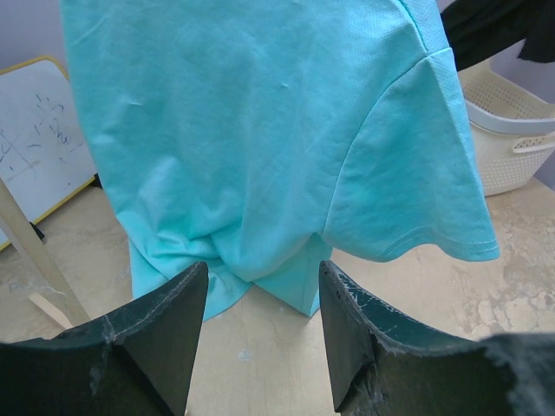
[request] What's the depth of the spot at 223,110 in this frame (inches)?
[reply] 13.6
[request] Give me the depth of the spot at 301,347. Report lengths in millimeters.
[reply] 454
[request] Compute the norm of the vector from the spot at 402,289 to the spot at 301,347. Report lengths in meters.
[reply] 0.193
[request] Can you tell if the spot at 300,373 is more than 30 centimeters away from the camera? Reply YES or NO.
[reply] YES
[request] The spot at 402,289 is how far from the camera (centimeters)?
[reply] 53.4
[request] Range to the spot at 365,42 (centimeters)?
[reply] 19.9
